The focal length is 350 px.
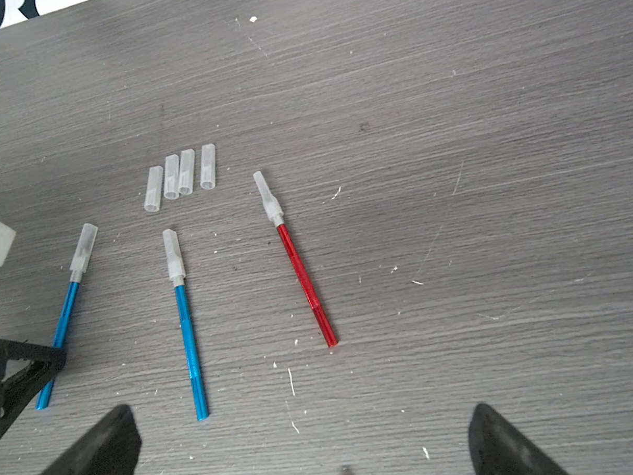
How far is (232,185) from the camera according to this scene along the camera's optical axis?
31.0 centimetres

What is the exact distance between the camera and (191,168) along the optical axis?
317 millimetres

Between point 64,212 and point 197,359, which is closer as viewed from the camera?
point 197,359

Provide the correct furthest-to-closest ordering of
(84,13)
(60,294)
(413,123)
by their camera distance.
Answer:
(84,13)
(60,294)
(413,123)

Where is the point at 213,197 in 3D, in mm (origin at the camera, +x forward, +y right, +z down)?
(310, -93, -34)

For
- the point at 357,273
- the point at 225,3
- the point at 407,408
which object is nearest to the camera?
the point at 407,408

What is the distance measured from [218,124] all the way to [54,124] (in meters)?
0.209

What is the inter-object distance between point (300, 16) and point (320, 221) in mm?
218

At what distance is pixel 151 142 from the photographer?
0.344 metres

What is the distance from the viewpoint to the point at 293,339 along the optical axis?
260 millimetres

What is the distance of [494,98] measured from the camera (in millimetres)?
283

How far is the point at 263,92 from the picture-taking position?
33.5 cm

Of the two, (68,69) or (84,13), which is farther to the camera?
(84,13)

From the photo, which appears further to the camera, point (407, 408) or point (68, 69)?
point (68, 69)

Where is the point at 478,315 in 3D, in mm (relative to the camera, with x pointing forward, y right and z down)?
(240, 109, 48)

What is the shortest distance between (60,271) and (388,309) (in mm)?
298

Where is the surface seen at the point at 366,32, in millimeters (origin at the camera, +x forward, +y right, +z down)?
(332, 48, -186)

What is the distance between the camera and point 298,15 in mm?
357

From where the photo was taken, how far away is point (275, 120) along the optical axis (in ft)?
1.055

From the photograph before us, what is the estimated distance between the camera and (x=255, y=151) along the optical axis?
0.315m

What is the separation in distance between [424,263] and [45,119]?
438 millimetres

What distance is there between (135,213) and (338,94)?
0.215 m

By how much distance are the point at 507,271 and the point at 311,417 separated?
6.43 inches
